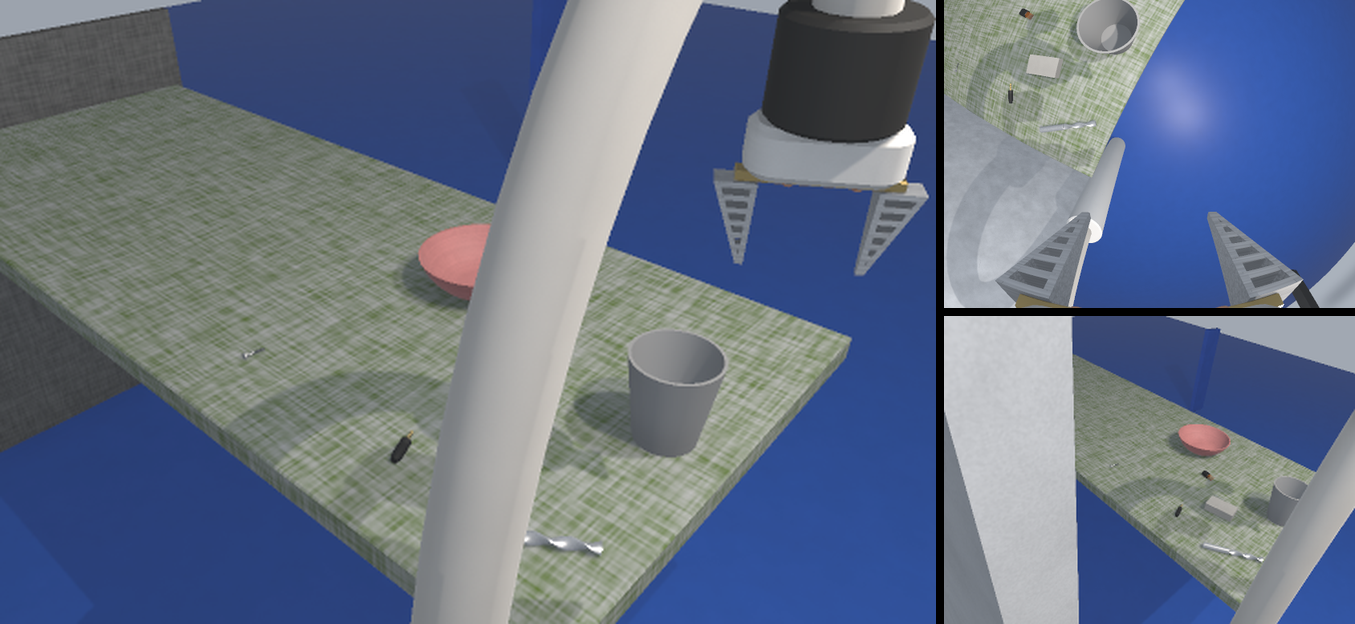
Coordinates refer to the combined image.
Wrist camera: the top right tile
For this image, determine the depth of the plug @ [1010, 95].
Approximately 30.1 centimeters.

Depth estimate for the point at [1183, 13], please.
Looks like 76.9 centimeters.

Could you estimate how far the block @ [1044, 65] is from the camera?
About 28.0 centimeters.

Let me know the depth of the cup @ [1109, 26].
27.3 centimeters or so.

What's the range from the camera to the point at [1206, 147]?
Its depth is about 102.4 centimeters.

